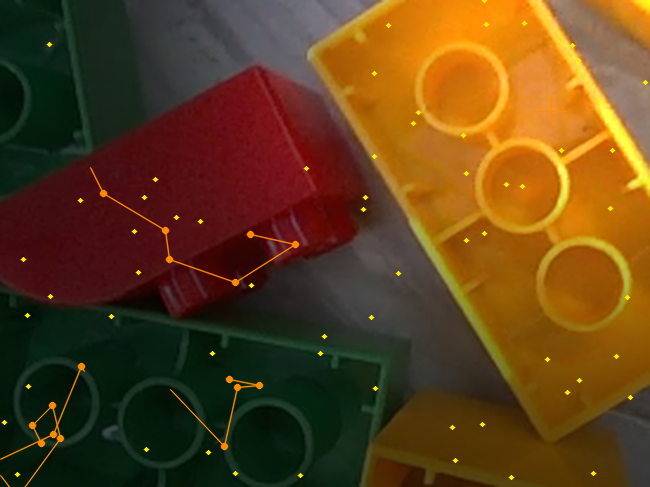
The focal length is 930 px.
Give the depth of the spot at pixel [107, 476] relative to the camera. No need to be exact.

roughly 16 cm

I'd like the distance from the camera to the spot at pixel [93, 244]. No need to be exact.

roughly 13 cm

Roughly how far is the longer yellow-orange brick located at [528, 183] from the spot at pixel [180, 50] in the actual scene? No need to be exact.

roughly 7 cm

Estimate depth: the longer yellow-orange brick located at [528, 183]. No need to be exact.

roughly 13 cm

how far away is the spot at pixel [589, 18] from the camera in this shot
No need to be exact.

roughly 14 cm

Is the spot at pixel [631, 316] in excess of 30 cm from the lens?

no

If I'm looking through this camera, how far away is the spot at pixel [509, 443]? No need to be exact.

roughly 12 cm

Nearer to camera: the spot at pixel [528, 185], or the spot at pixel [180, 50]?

the spot at pixel [528, 185]

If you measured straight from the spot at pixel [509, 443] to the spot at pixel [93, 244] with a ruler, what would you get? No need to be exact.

roughly 6 cm

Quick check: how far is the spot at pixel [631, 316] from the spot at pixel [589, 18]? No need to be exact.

roughly 5 cm

